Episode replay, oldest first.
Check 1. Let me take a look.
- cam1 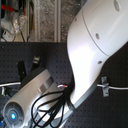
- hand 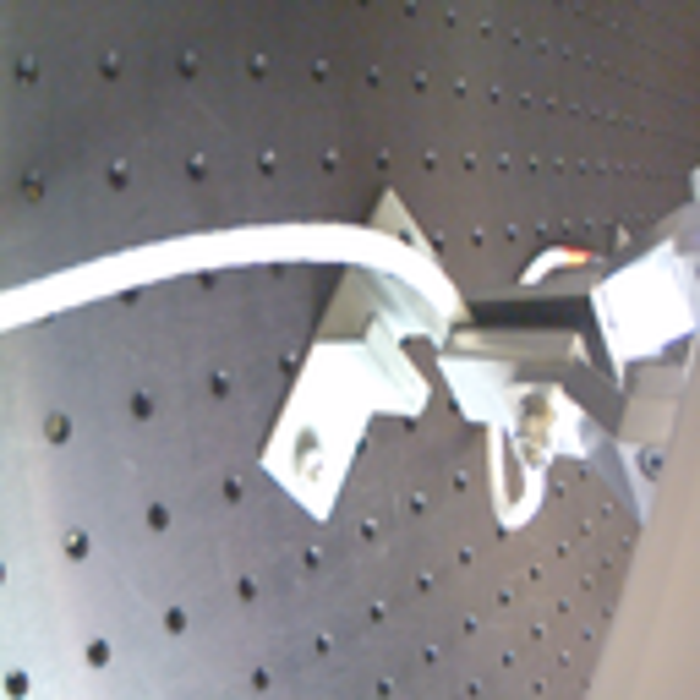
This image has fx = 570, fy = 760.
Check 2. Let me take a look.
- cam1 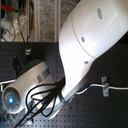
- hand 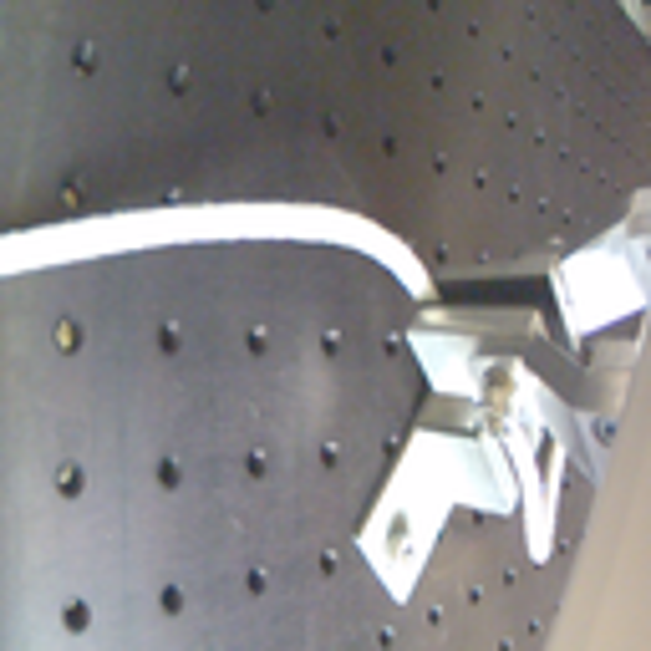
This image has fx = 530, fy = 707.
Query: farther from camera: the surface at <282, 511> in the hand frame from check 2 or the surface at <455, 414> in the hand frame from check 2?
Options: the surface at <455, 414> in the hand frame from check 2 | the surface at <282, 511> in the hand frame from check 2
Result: the surface at <455, 414> in the hand frame from check 2
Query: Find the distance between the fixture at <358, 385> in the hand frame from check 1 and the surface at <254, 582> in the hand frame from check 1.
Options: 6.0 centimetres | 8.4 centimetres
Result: 6.0 centimetres
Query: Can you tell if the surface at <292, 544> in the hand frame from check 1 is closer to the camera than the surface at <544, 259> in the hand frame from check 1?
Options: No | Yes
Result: Yes
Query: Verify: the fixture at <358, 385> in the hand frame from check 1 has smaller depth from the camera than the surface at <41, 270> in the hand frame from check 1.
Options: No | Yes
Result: No
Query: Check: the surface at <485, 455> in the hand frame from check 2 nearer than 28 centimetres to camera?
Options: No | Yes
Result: Yes
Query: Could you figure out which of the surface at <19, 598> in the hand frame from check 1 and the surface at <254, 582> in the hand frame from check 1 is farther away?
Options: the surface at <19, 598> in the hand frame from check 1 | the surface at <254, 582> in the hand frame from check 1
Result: the surface at <254, 582> in the hand frame from check 1
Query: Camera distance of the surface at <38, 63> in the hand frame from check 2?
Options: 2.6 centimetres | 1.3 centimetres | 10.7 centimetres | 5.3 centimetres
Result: 10.7 centimetres
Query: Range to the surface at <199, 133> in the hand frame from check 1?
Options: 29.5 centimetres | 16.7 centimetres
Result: 16.7 centimetres
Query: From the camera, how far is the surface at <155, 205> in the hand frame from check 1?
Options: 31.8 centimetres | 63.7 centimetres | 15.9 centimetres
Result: 15.9 centimetres
